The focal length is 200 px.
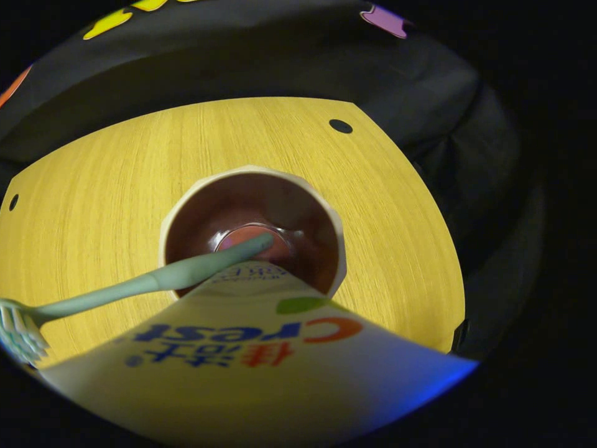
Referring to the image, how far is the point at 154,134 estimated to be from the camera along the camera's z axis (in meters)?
0.247

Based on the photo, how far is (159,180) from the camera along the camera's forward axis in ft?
0.734

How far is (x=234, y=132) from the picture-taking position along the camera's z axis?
11.09 inches

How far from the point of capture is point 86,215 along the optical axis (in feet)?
0.559

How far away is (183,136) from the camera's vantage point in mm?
259
